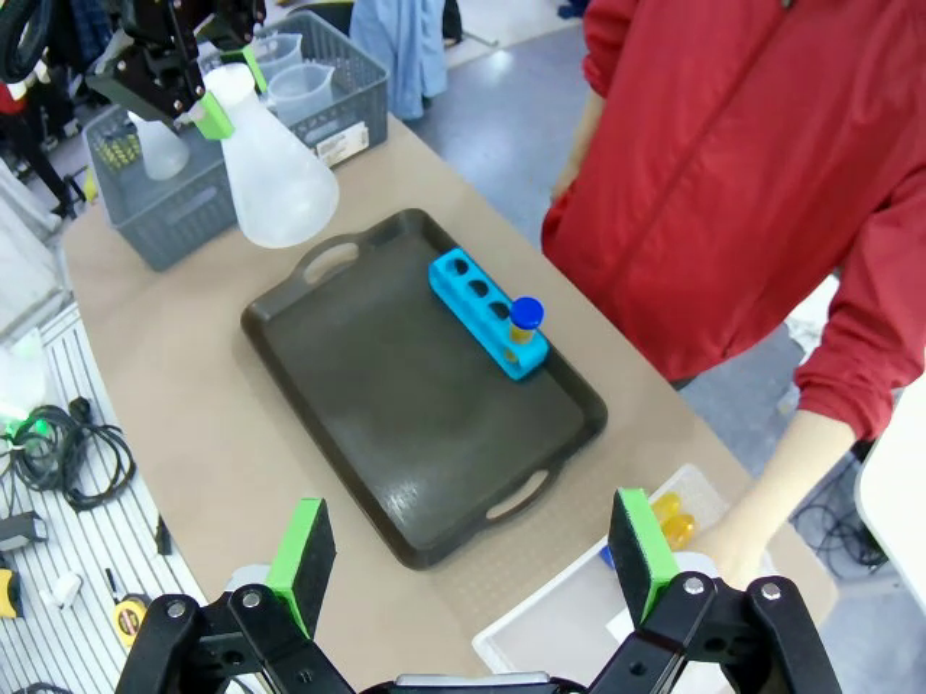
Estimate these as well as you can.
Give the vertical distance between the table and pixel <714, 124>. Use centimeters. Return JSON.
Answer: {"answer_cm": 26.7}
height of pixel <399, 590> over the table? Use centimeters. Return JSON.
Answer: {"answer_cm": 0.0}
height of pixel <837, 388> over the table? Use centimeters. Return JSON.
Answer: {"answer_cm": 20.6}
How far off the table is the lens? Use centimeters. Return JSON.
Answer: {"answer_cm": 57.8}
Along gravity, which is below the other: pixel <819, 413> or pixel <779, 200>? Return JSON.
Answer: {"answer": "pixel <819, 413>"}
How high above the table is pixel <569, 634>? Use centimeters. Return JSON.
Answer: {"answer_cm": 0.0}
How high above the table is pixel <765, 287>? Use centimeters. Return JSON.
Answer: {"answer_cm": 13.3}
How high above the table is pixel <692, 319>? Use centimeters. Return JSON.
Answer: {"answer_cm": 4.1}
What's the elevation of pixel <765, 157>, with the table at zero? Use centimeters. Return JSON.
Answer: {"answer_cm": 27.2}
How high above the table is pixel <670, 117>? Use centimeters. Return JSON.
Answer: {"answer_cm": 24.6}
